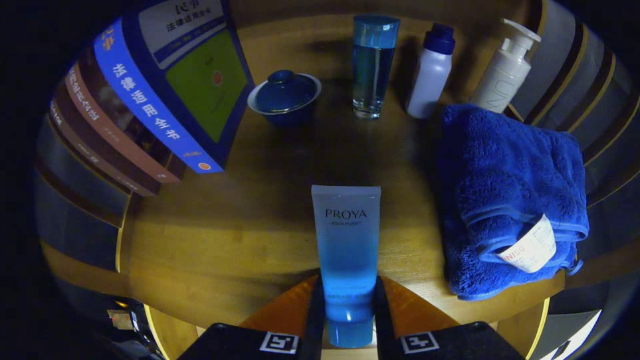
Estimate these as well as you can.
1. Imagine wiping the image blank with a sideways stroke beginning at the right border. Does the white pump bottle at pixel x=507, y=70 vanish ahead of the centre point?
Yes.
2. Would a block dropped immediately to the image-left of the white pump bottle at pixel x=507, y=70 crowd the space between the white pump bottle at pixel x=507, y=70 and the tube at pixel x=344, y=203?
Yes.
3. Cutting away the image from the bottom up, is the white pump bottle at pixel x=507, y=70 gone before the tube?
No.
4. Suppose the photo is turned upside down. Does the white pump bottle at pixel x=507, y=70 end up nearer the top than the tube?
No.
